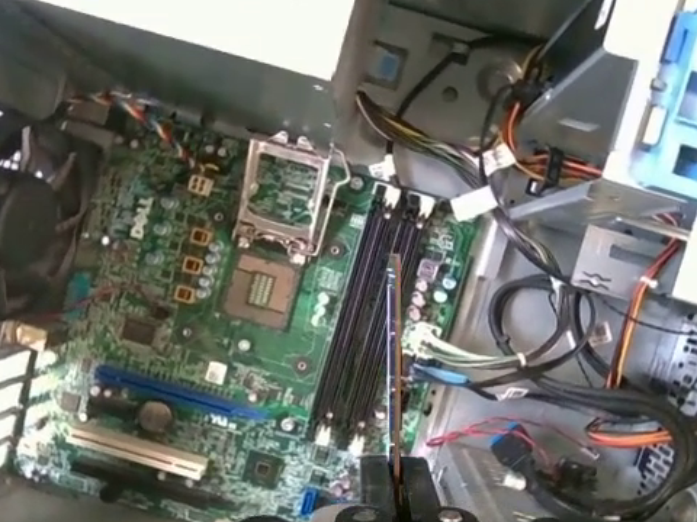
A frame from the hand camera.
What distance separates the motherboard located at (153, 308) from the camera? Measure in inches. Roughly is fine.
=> 14in
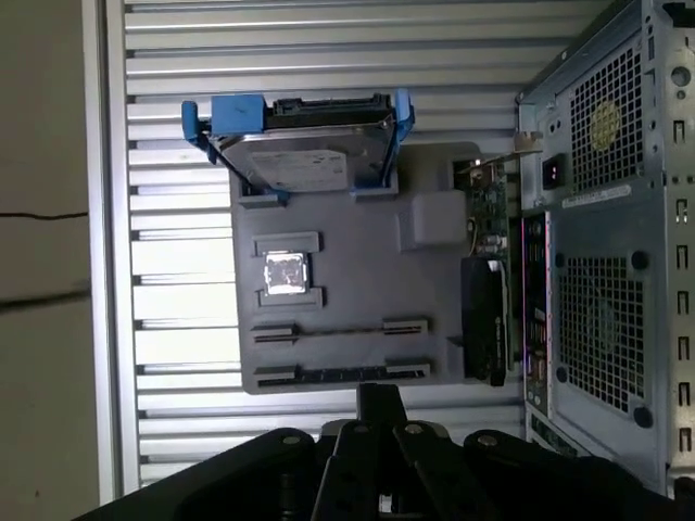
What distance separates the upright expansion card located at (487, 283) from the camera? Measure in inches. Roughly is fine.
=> 12in
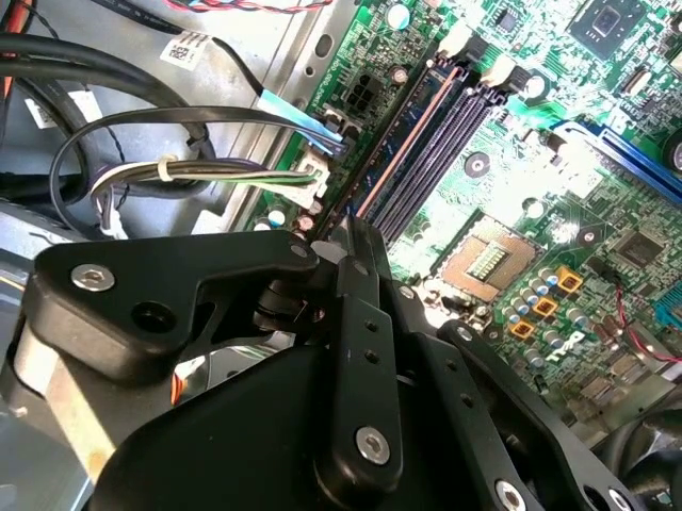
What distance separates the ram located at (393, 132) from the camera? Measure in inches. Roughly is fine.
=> 7in
